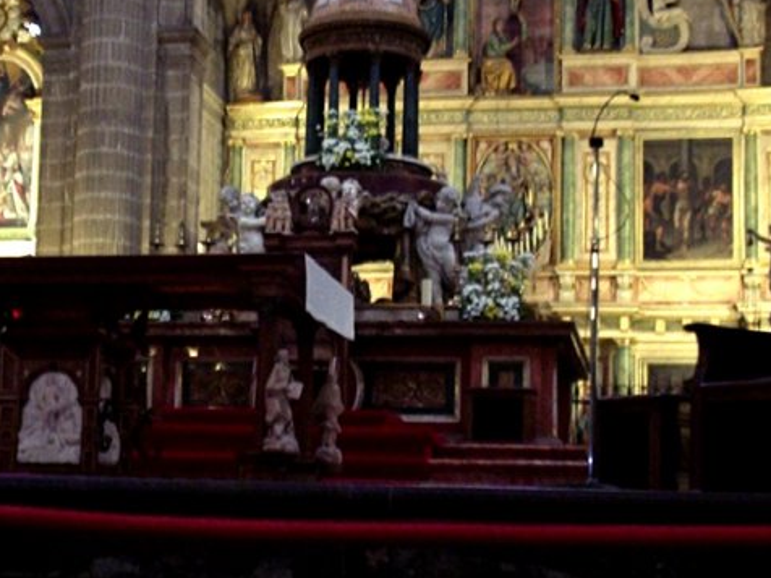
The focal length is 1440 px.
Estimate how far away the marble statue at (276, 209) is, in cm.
1058.6
